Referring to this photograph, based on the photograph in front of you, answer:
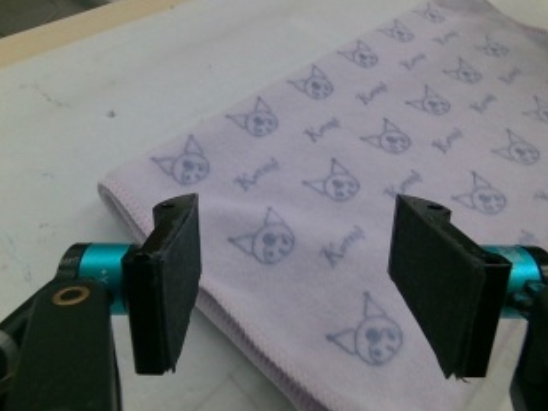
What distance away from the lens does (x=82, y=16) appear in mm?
323

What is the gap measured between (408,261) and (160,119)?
19.5 centimetres

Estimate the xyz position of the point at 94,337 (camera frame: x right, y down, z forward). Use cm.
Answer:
(-2.7, 2.0, 5.7)

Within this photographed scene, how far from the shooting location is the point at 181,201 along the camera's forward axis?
0.097 metres

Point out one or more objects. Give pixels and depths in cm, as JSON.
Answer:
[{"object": "towel", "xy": [378, 170], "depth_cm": 22.0}]

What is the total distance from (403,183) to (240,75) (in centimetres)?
14.3

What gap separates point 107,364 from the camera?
0.172 feet

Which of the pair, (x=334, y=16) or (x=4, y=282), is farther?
(x=334, y=16)

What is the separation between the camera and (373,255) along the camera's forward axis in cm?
18.5

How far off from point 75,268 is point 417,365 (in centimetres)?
14.0

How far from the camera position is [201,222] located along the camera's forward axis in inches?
7.17

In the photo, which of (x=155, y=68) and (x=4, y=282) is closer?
(x=4, y=282)

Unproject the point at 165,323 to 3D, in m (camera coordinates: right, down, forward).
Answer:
(-0.021, 0.023, 0.074)

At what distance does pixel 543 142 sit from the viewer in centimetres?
25.2

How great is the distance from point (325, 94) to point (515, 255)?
0.190 m

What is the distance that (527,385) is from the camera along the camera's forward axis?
0.070m

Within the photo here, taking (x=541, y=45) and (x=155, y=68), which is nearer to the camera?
(x=155, y=68)

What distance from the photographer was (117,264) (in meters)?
0.076
